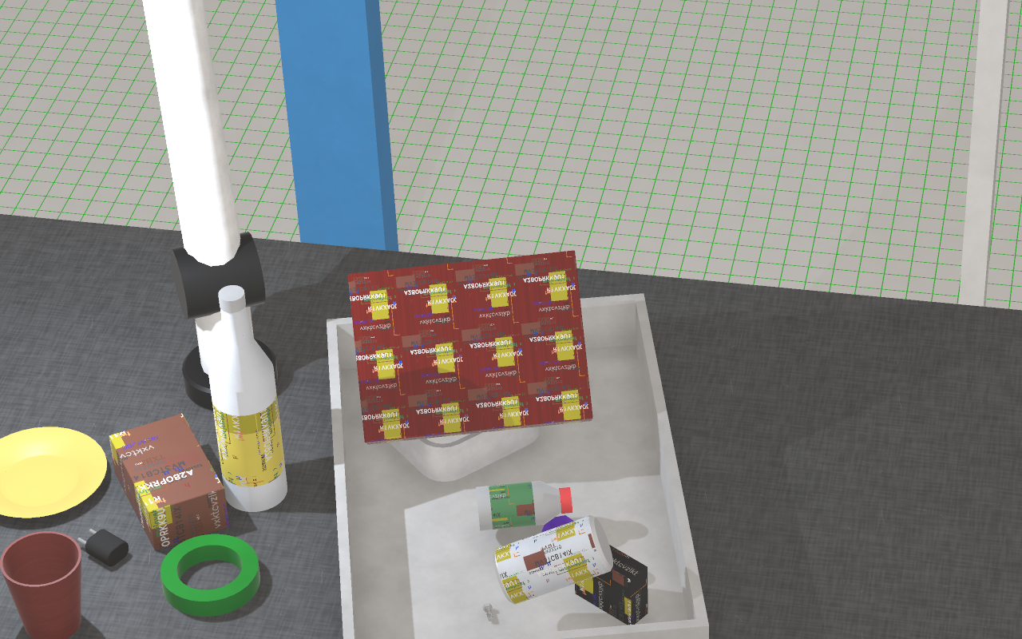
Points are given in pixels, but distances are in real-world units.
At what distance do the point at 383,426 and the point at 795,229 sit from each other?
6.788 feet

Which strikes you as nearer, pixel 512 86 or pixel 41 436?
pixel 41 436

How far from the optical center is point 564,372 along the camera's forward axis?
340.5 centimetres

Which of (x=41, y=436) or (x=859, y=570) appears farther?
(x=41, y=436)

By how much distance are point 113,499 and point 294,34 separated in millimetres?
1634

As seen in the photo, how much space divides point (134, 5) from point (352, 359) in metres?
2.584

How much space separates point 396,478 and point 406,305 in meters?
0.217

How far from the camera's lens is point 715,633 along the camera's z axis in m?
3.245

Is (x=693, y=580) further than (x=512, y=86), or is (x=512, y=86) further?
(x=512, y=86)

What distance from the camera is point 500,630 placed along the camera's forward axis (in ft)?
10.686

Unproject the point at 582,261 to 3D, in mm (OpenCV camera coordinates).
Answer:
(131, -106, 5281)

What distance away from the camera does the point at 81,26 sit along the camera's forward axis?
598.4 centimetres

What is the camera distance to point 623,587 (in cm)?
322.4

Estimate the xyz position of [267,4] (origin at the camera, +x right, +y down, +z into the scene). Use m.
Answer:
(-0.509, -0.660, 6.025)

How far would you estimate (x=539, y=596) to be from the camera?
3299 mm

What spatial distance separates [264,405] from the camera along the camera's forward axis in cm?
334.8

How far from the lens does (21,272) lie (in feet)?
12.564

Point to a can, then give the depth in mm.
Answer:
(552,560), 3186 mm
